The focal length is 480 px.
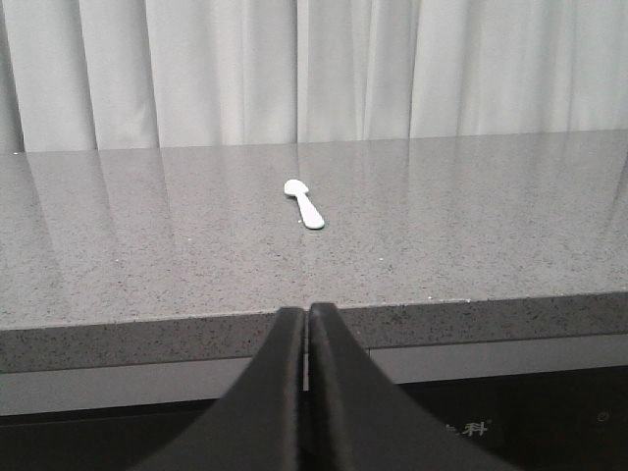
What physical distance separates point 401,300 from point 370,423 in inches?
12.94

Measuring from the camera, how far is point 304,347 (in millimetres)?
112

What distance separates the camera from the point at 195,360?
1.309ft

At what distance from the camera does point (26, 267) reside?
0.47 metres

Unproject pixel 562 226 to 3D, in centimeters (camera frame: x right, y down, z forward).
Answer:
(27.7, 1.0, 53.1)

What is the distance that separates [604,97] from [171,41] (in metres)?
0.87

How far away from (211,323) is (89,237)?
0.759ft

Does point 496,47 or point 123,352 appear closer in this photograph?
point 123,352

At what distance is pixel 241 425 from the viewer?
70 mm

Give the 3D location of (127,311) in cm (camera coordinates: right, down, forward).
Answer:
(-13.8, 7.4, 38.8)

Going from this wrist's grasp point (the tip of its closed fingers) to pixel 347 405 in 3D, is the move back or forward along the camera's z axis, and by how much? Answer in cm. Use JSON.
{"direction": "back", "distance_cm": 4.3}

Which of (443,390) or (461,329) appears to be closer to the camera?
(461,329)

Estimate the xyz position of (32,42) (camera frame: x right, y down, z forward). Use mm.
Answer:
(-487, -315, 892)

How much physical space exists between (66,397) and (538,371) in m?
0.40

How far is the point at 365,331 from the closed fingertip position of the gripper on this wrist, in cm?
28.5

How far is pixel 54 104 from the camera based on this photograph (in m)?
0.93

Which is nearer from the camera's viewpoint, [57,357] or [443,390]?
[57,357]

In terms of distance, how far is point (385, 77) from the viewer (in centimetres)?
95.6

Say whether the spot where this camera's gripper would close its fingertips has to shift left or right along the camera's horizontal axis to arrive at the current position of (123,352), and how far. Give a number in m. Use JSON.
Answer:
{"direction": "left", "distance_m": 0.140}

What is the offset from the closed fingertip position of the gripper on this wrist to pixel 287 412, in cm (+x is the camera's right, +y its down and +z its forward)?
(-0.3, -0.1, -4.6)

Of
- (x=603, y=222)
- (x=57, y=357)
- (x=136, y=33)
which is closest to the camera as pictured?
(x=57, y=357)

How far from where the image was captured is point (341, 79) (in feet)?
3.16

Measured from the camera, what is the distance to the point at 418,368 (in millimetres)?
423

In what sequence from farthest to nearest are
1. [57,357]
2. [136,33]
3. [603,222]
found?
1. [136,33]
2. [603,222]
3. [57,357]

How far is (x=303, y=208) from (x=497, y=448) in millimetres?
314

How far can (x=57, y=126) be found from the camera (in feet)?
3.11

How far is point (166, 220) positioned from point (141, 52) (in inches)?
18.67
